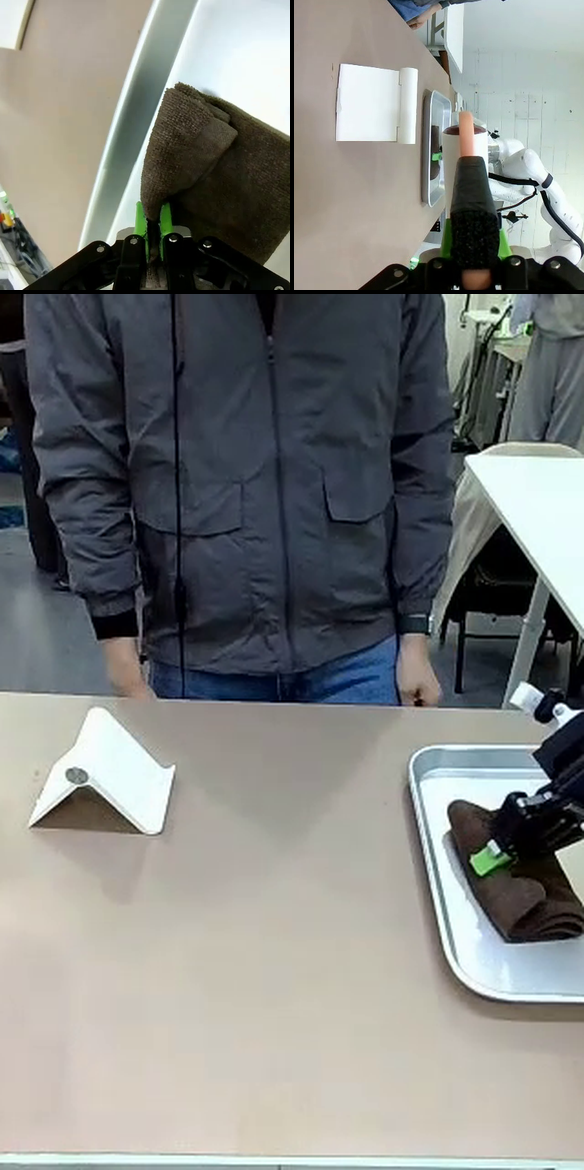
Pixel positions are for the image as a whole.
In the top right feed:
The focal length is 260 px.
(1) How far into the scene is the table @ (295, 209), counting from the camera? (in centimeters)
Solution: Roughly 24.7 centimeters
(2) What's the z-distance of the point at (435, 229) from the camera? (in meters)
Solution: Roughly 2.149 meters
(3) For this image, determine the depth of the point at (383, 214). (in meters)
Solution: Roughly 0.486 meters
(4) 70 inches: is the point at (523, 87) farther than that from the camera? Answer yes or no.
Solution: Yes
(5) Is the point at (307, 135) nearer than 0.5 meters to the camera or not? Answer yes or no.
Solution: Yes
